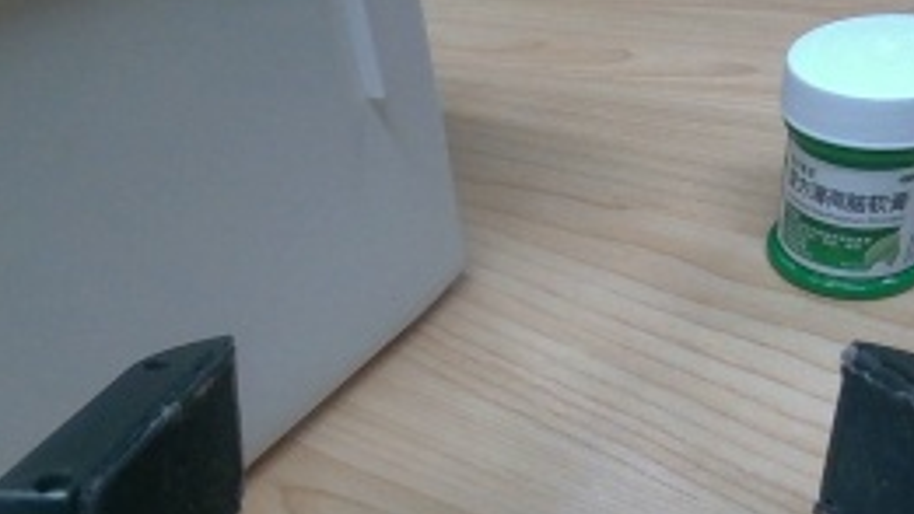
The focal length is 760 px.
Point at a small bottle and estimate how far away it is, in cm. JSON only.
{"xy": [887, 75], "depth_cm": 15.8}
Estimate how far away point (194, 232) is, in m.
0.143
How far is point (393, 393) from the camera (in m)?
0.193
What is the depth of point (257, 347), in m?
0.166
